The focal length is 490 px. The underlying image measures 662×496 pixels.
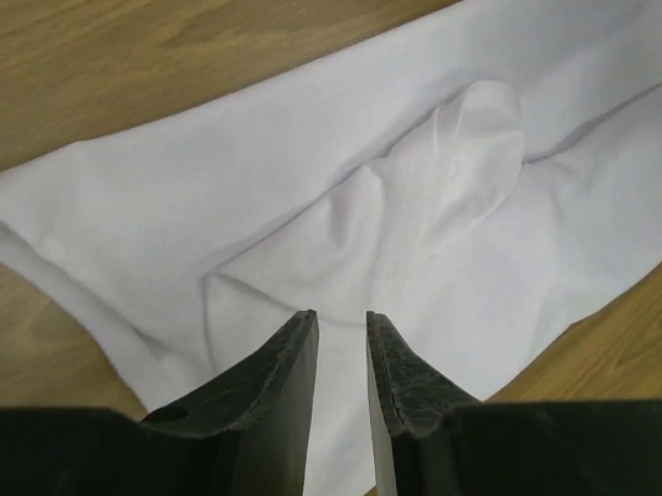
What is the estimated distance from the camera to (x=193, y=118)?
0.691 ft

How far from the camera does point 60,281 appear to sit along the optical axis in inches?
7.78

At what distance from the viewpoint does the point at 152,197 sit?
20.7 cm

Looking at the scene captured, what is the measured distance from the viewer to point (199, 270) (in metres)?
0.216

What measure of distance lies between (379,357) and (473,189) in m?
0.178

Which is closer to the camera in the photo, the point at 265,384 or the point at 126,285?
the point at 265,384

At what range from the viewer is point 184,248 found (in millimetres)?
213

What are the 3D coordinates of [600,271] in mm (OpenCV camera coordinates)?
(173, 15, 299)

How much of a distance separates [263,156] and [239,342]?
85 millimetres

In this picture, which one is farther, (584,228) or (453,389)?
(584,228)

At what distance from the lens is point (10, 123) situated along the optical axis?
0.621ft

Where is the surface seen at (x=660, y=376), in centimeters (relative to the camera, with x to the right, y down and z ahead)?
(23.7, 9.2, 33.0)

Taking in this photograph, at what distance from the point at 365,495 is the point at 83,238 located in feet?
0.617

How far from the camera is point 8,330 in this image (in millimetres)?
193

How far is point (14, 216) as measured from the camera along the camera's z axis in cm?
18.9

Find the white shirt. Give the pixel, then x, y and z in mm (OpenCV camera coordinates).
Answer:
[394,187], at (32, -30, 242)

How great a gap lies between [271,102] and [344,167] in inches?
1.76

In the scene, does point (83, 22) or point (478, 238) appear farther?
point (478, 238)
